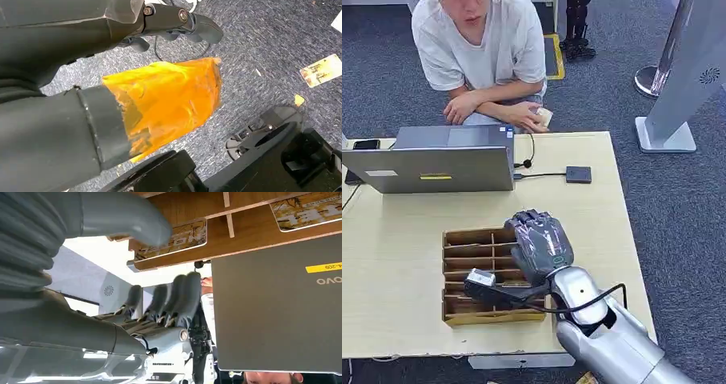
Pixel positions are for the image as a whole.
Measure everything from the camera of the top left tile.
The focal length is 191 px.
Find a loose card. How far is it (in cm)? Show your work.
Position in the image: (323, 70)
Opposite edges: (318, 61), (327, 80)
Size in the image = sqrt((327 - 318)**2 + (80 - 61)**2) = 21 px
Physical size ~ 5.5 cm
Distance from the camera = focal length * physical size / size in the image = 191 * 5.5 / 21 = 50.0 cm
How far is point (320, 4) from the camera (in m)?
0.489
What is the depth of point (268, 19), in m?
0.555
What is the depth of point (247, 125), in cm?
59.2
